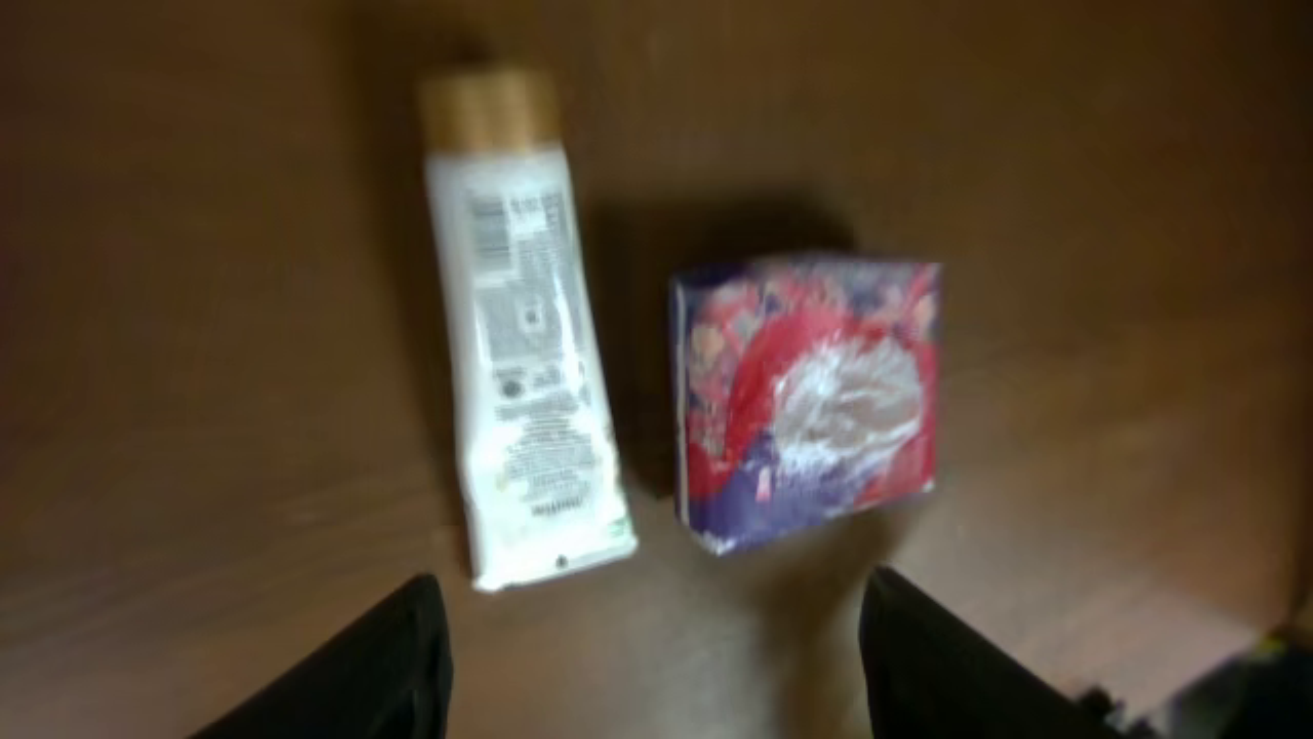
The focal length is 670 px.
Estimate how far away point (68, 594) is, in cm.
24.0
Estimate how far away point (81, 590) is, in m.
0.24
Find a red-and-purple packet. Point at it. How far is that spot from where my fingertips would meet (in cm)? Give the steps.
Where the fingertips would meet: at (653, 606), depth ≈ 9.5 cm
Red-and-purple packet: at (805, 331), depth ≈ 28.5 cm
Forward = object depth - fingertip depth = 28.5 - 9.5 = 19.0 cm
Right of the fingertips ≈ 6.3 cm
Down from the fingertips ≈ -5.1 cm
Straight-line distance = √(forward² + right² + down²) = √(19.0² + 6.3² + (-5.1)²) = 20.7 cm
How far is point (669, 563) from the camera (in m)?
0.35
